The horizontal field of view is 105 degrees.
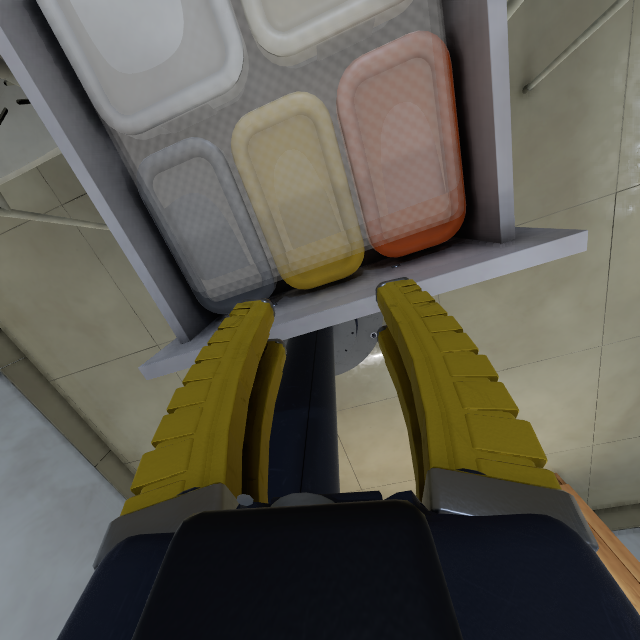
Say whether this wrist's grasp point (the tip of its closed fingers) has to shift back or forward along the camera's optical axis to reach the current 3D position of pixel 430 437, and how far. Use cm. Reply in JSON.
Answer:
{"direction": "back", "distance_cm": 8.6}

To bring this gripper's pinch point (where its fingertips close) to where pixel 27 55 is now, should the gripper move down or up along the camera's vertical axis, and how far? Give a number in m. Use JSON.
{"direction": "up", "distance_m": 0.203}

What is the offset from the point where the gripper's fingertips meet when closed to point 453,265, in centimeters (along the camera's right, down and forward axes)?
(10.8, -4.9, 5.8)

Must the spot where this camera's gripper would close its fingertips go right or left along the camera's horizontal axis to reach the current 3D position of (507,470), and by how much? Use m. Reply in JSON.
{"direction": "right", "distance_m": 0.035}

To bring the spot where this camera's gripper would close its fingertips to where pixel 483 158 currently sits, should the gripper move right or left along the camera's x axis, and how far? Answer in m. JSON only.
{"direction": "right", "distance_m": 0.133}

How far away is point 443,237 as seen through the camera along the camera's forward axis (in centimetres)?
24.8

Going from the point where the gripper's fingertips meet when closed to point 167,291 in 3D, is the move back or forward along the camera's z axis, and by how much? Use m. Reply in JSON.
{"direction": "forward", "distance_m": 0.105}

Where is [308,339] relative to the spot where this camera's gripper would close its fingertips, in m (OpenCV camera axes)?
(-0.036, 0.050, 0.510)

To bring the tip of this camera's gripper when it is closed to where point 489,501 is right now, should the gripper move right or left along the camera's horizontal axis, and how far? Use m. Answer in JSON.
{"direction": "right", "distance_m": 0.027}

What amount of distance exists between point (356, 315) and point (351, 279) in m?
0.077

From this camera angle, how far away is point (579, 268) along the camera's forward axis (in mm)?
891

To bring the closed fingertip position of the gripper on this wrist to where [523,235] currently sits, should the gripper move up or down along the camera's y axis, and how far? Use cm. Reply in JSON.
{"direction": "up", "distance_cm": 7.8}

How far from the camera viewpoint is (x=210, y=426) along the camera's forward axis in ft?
0.237

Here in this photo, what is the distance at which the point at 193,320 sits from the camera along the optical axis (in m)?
0.278

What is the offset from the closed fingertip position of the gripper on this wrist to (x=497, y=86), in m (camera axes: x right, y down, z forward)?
(0.123, -0.171, 0.027)

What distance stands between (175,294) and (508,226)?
1.073ft

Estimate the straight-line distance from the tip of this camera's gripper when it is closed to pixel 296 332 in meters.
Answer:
0.077

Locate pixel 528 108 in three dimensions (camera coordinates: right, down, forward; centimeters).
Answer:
(62.0, -62.9, 72.0)

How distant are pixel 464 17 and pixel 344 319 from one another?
9.53 inches

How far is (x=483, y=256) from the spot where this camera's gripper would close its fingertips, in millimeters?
152
